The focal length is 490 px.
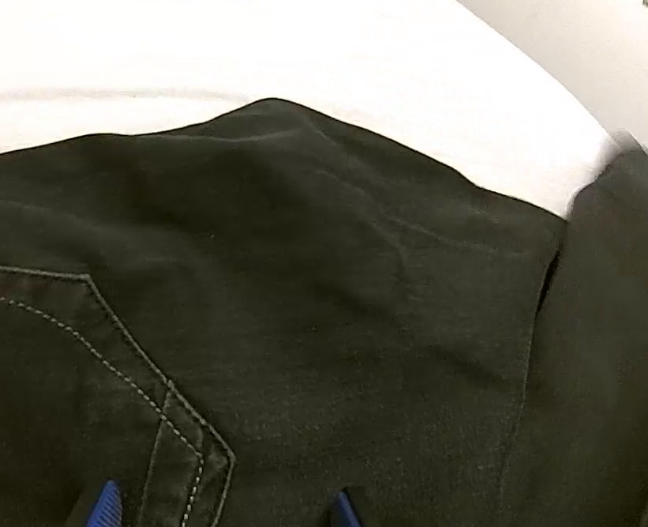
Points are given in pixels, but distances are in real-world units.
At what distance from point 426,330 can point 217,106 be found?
6.43 inches

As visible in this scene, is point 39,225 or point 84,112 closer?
point 39,225

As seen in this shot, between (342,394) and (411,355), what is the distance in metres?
0.031

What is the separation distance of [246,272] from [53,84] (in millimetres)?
161

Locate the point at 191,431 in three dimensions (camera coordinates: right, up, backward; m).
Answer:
(-0.035, -0.045, -0.121)

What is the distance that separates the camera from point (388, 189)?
8.55 inches

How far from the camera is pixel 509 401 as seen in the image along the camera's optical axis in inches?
6.60

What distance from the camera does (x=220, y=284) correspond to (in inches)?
6.06

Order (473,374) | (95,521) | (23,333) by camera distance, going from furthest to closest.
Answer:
(473,374)
(23,333)
(95,521)

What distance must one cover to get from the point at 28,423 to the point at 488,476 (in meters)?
0.142

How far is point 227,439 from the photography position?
0.403ft

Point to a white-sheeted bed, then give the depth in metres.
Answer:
[85, 4], 0.290 metres

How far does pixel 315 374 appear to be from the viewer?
0.478ft

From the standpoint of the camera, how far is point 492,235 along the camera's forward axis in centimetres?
22.5

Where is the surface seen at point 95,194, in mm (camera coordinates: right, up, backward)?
(-80, 27, -159)

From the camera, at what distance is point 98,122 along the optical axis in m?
0.209

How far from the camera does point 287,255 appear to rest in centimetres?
16.8

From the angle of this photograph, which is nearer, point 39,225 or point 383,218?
point 39,225
